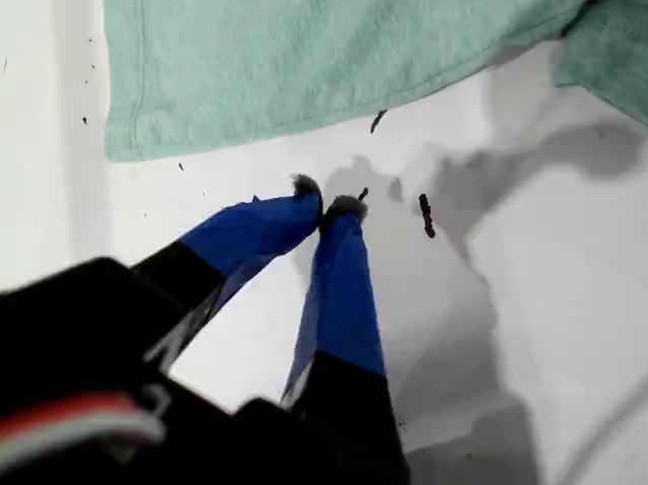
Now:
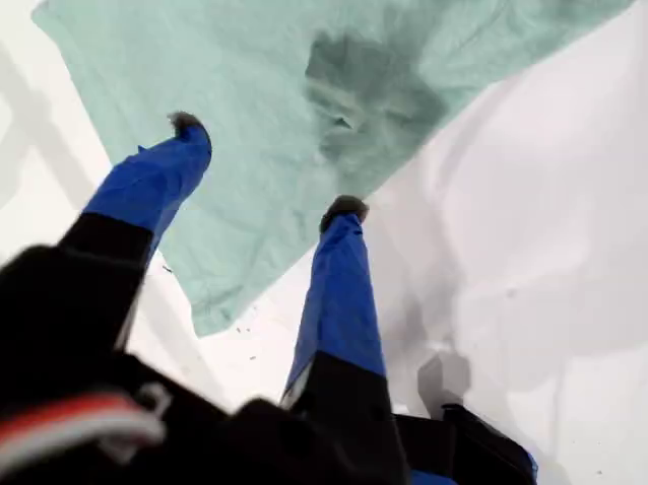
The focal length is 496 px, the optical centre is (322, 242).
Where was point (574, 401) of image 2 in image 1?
out of view
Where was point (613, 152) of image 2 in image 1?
out of view
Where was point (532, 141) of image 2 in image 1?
out of view
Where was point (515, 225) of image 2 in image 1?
out of view
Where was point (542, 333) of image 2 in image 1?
out of view
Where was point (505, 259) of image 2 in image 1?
out of view
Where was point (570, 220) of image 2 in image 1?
out of view
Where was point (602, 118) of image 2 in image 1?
out of view
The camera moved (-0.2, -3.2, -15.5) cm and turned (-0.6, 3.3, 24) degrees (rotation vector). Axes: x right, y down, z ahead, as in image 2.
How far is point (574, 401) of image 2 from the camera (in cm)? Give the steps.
Same point in image 1: out of view, so can't triangulate
Depth ~ 28.4 cm
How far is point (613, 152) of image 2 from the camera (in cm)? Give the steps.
Same point in image 1: out of view, so can't triangulate
Depth ~ 24.1 cm
